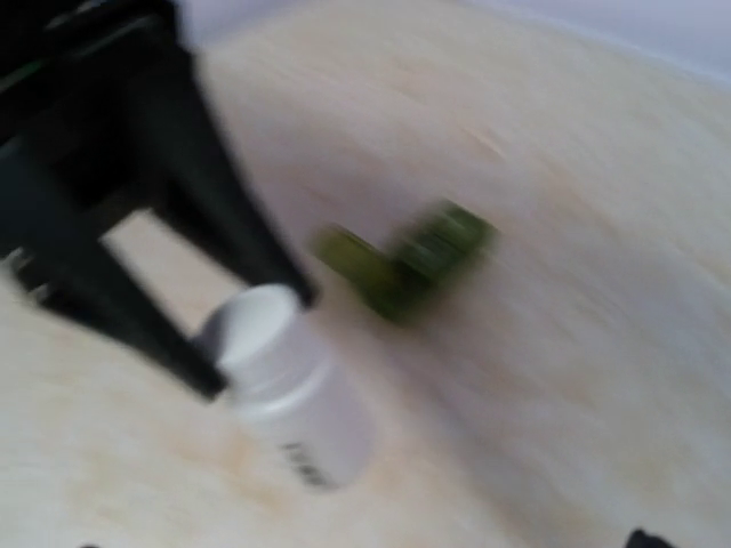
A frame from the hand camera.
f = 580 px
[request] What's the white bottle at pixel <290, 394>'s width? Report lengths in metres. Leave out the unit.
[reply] 0.029
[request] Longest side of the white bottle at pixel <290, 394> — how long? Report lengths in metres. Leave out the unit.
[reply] 0.062
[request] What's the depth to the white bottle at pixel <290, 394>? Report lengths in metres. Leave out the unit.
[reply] 0.146
